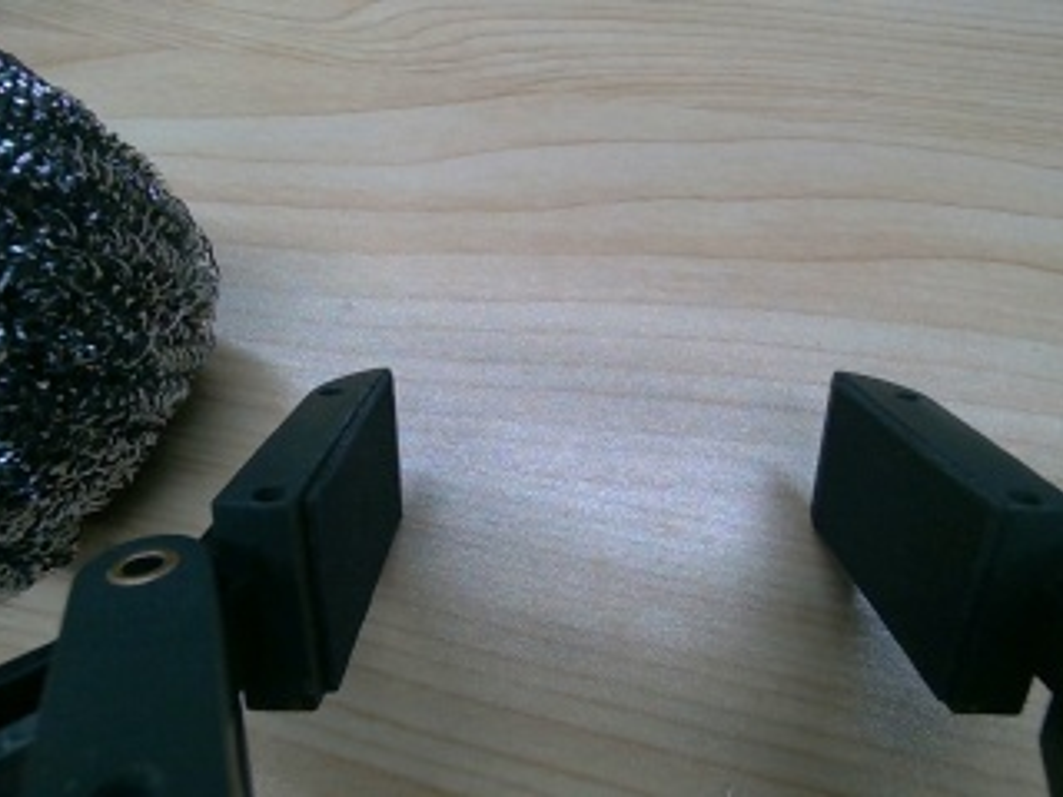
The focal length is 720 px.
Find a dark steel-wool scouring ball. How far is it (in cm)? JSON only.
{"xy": [34, 273], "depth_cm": 7.5}
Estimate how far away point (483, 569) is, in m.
0.103
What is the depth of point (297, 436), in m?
0.075
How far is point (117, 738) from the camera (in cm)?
4.6
